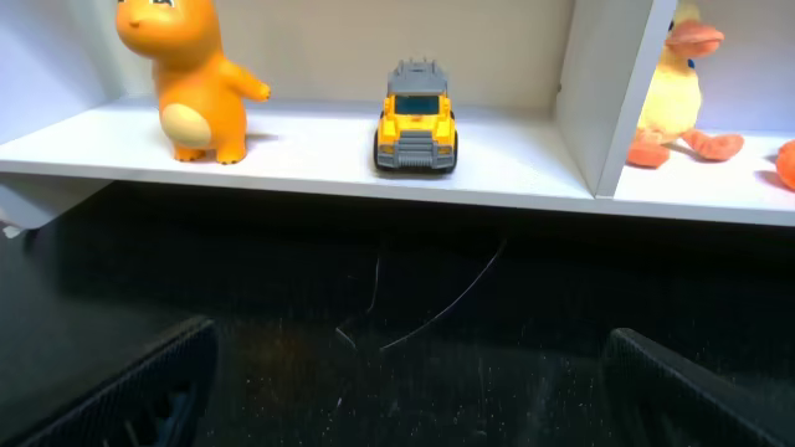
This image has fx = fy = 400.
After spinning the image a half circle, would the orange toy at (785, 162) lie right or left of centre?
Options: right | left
left
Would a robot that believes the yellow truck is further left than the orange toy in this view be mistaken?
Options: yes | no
no
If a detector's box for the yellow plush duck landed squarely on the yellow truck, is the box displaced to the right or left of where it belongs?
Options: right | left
left
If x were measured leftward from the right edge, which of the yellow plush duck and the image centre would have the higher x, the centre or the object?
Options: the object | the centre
the centre
